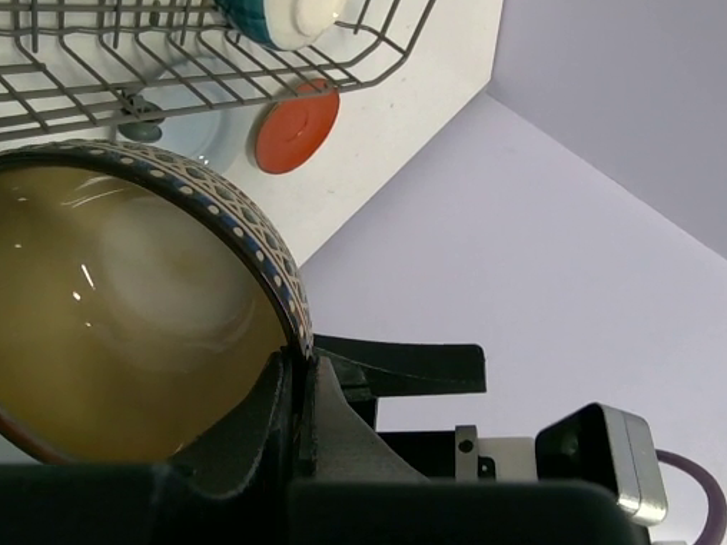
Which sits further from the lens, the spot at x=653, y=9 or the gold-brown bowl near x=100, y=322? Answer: The spot at x=653, y=9
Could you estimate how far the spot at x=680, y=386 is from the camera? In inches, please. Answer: Roughly 33.0 in
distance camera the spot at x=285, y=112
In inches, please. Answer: Roughly 23.3 in
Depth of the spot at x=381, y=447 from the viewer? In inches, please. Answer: Roughly 3.3 in
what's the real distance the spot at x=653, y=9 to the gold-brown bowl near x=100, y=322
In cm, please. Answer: Roughly 70.7 cm
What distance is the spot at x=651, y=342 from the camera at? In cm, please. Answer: Roughly 86.4 cm
